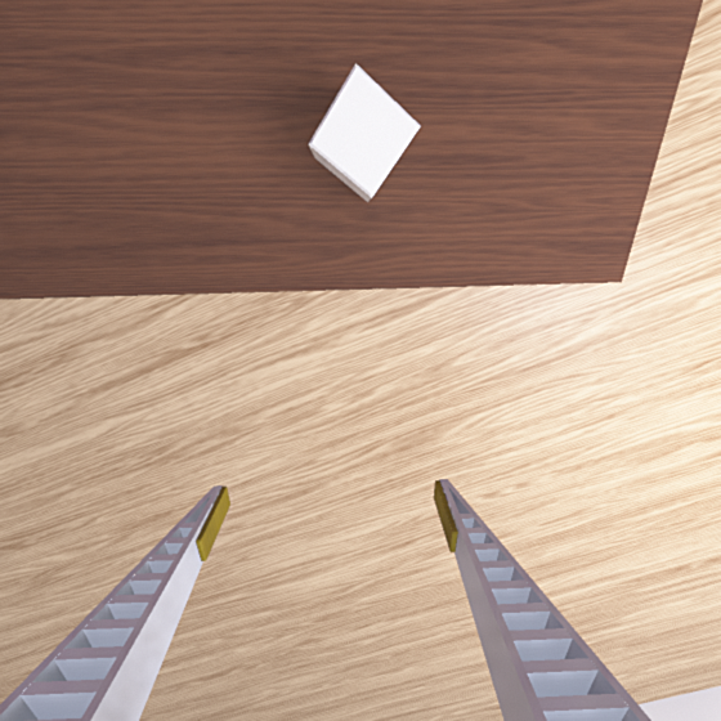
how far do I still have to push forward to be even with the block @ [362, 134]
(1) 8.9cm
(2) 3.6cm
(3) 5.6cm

(1) 8.9cm

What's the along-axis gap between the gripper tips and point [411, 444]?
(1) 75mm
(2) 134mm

(2) 134mm

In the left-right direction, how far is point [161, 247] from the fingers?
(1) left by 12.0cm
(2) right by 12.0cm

(1) left by 12.0cm

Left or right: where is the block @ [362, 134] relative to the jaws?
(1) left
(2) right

(2) right

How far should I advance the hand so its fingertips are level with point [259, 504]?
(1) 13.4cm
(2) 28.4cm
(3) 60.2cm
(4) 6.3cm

(1) 13.4cm

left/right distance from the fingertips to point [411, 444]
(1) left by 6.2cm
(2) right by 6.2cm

(2) right by 6.2cm

